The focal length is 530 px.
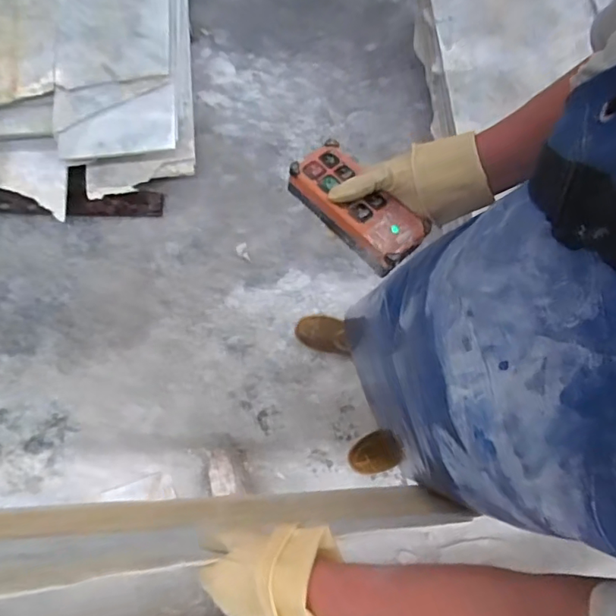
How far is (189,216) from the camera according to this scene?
1.588 meters

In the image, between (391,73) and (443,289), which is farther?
(391,73)

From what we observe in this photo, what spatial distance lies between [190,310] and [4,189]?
65.5 centimetres

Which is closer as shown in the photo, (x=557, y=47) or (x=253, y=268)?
(x=557, y=47)

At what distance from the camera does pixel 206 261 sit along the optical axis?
1544mm

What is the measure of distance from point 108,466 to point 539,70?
55.04 inches

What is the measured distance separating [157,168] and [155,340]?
0.483 m

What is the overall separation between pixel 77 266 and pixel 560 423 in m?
1.554

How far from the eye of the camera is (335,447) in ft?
4.397

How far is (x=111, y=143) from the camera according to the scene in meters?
1.429

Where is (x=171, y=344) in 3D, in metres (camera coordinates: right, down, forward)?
(-0.379, 0.100, 1.481)

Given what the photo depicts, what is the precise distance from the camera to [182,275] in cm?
154.5

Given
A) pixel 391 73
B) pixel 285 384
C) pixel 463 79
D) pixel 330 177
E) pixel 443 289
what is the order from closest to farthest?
pixel 443 289 → pixel 330 177 → pixel 463 79 → pixel 285 384 → pixel 391 73

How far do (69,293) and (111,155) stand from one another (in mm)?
420

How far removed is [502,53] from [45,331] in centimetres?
138.1

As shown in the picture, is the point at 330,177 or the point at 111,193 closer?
the point at 330,177

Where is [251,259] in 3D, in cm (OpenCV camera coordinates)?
(-16.1, -14.0, 151.7)

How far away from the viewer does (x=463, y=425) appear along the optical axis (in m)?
0.388

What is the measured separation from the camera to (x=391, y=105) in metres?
1.562

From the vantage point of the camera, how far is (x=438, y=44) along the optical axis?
119.1cm

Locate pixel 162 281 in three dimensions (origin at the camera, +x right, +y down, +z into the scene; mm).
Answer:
(-423, -78, 1549)

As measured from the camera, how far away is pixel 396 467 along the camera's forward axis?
4.180 ft

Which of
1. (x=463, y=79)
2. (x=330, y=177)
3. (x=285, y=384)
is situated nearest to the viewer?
(x=330, y=177)
